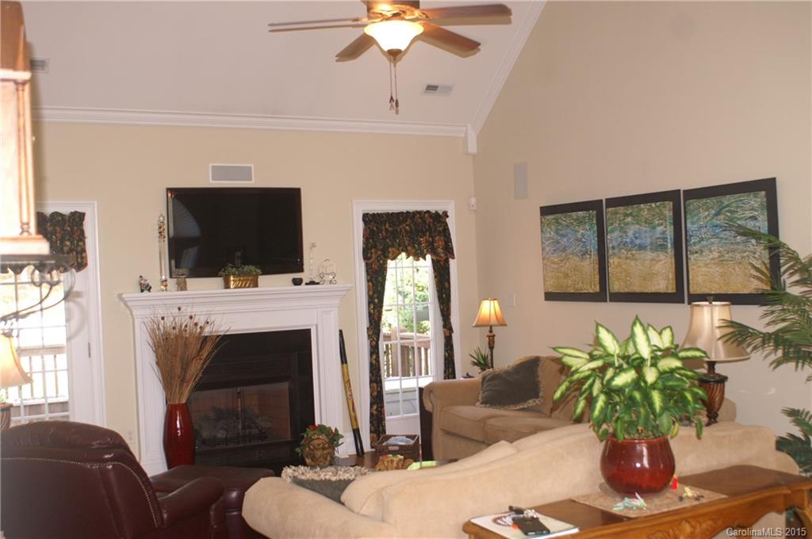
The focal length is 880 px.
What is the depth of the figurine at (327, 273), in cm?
719.9
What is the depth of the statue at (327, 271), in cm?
719.9
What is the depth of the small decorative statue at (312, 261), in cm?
712.6
